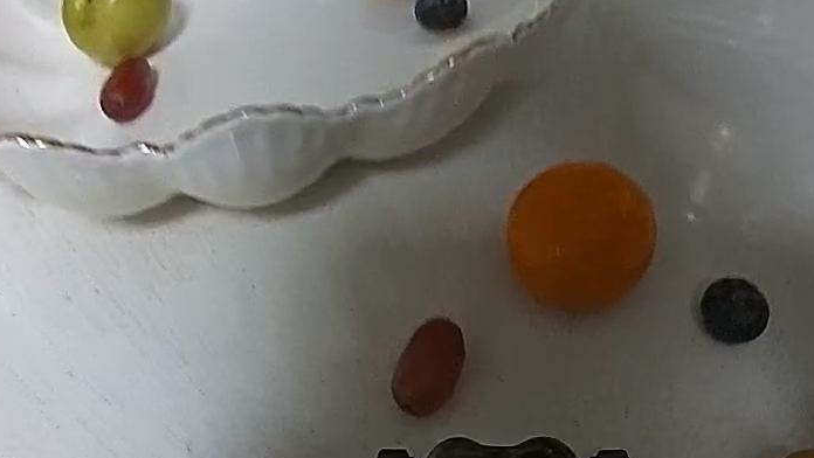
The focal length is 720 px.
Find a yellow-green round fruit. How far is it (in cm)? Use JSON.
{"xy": [115, 4], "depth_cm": 24.2}
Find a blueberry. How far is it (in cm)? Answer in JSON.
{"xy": [440, 9], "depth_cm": 28.5}
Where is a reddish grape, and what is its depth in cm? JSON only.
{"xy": [428, 366], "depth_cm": 19.3}
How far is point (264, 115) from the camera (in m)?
0.160
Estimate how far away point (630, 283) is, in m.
0.212
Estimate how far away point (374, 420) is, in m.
0.194
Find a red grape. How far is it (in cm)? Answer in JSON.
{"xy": [126, 88], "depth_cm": 24.2}
